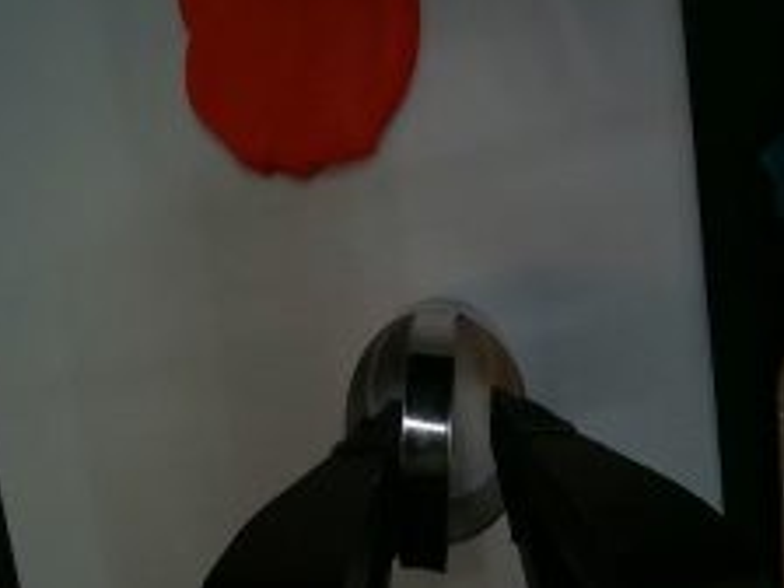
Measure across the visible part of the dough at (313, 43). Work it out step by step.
Real size ≈ 8.0 cm
Edges: (187, 43), (418, 43)
Apparent size = 418 − 187 = 231 px
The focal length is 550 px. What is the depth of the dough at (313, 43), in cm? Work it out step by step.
Depth = focal length × real size ÷ apparent size = 550 × 8.0 ÷ 231 = 19.0 cm
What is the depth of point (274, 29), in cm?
18.3
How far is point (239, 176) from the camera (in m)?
0.195
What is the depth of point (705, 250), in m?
0.184
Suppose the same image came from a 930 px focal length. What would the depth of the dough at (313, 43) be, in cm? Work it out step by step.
Depth = focal length × real size ÷ apparent size = 930 × 8.0 ÷ 231 = 32.2 cm
